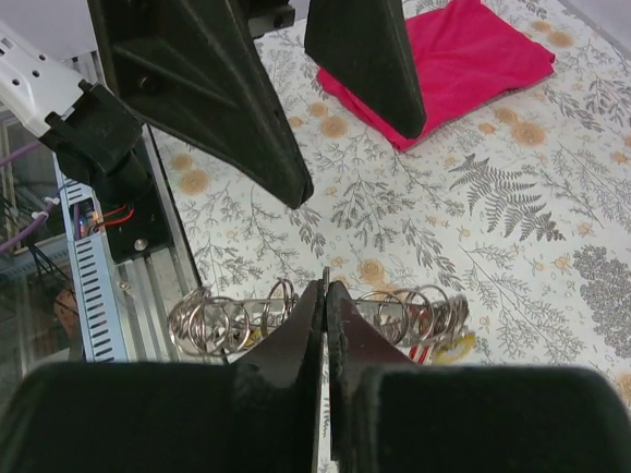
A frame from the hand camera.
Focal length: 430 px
Seen from the camera, which is farther off, point <628, 93> or point <341, 255>?
Point <628, 93>.

Does the gap between the lens and point <602, 172> exceed 130cm? Return a boolean.
False

In terms of distance to the camera, which is greater: point <152, 56> or point <320, 102>?
Point <320, 102>.

What's the z-distance of point <81, 249> from the camera?
Approx. 51.3cm.

I want to know how far point <226, 214> is from the camera.
Approx. 52.8cm.

